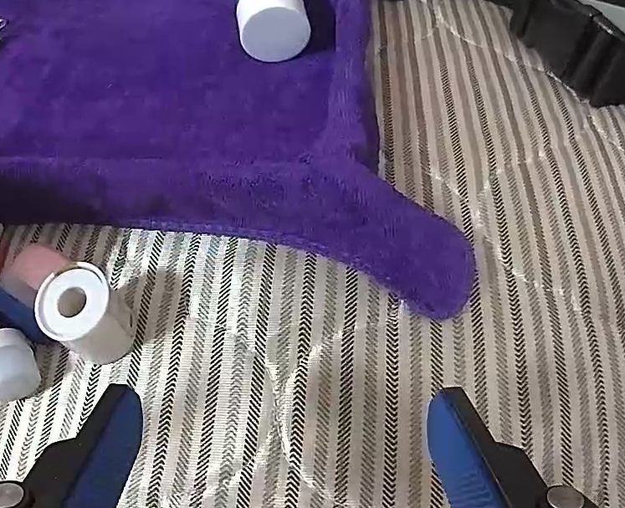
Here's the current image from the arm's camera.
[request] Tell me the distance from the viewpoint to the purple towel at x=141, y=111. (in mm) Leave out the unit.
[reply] 244
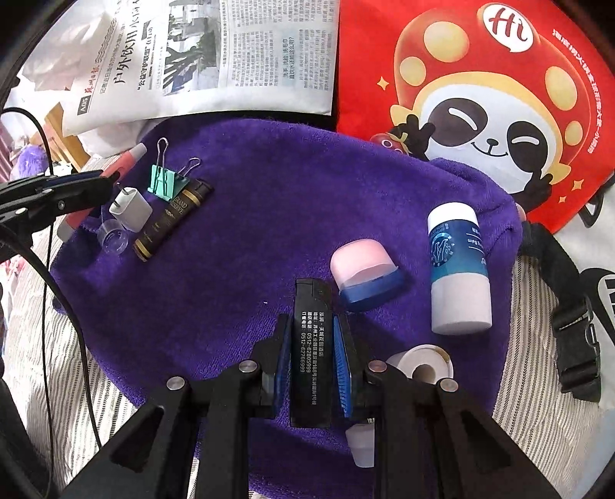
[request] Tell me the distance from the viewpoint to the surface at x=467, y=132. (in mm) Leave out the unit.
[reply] 112
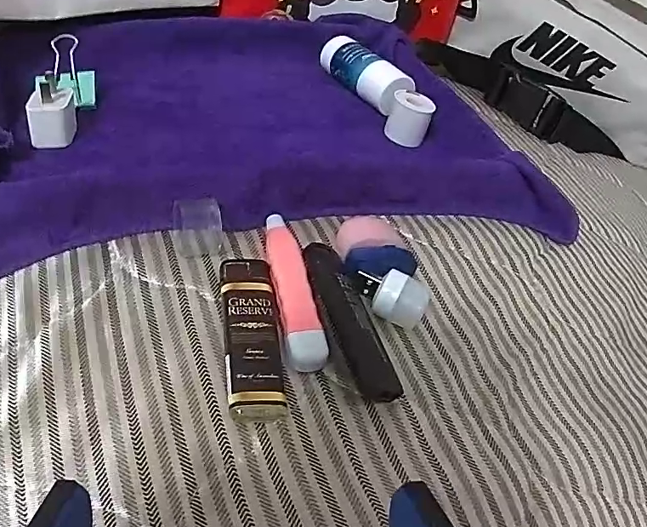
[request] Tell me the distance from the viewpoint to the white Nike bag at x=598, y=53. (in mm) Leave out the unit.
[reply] 428
